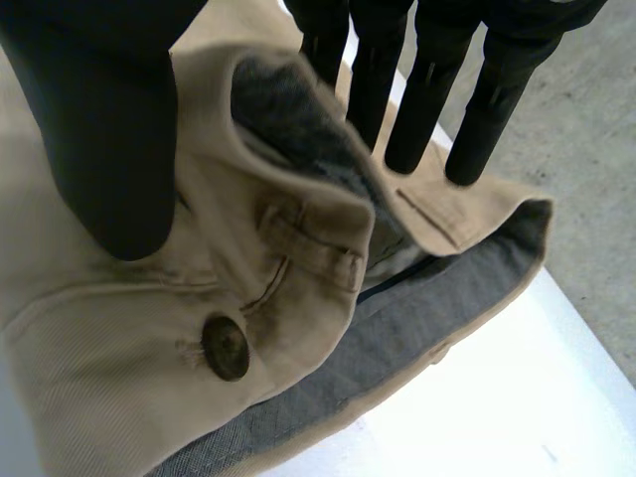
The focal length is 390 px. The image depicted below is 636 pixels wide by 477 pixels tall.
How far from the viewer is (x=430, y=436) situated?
8.20 inches

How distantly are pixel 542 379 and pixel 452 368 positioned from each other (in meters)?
0.147

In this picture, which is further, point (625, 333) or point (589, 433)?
point (625, 333)

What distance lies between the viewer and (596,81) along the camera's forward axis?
1.788 feet

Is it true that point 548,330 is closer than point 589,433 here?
No

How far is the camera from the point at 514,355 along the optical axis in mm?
335

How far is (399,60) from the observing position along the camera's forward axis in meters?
0.709

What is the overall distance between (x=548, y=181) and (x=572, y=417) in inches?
14.74

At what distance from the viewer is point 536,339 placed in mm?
392

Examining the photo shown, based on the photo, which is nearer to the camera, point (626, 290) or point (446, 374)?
point (446, 374)

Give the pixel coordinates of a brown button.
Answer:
(226, 349)

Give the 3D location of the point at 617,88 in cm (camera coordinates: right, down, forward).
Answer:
(41.6, -20.1, 53.3)

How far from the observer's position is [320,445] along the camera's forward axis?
0.162m

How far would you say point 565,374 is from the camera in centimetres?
39.4

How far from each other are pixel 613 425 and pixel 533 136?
403 mm

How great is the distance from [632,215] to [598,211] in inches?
1.52

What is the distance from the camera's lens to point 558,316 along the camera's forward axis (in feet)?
1.645

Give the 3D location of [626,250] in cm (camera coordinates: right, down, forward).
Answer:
(44.1, 2.2, 54.8)
